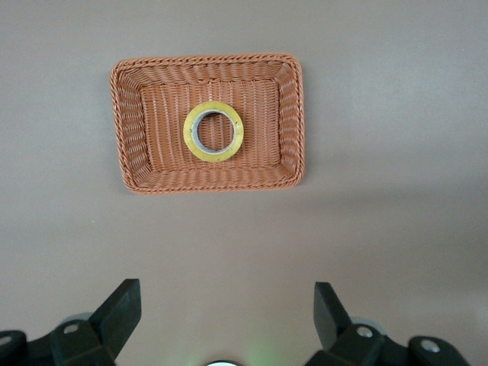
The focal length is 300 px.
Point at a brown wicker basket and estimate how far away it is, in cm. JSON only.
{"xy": [156, 91], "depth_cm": 58.4}
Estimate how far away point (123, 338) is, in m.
0.131
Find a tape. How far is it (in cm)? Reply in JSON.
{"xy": [210, 107], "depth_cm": 54.7}
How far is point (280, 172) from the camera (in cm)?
59.2
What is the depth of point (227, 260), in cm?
65.7
